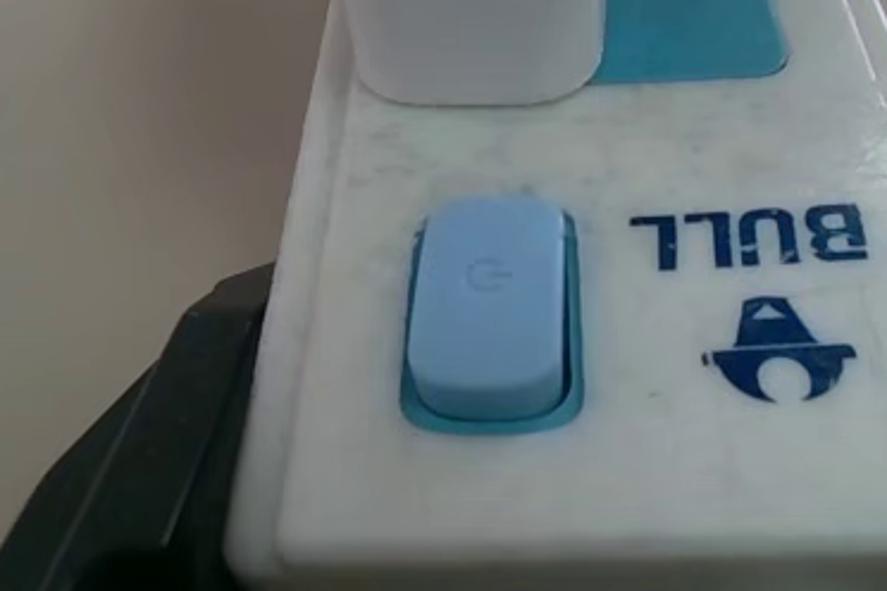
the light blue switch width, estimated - 0.011 metres
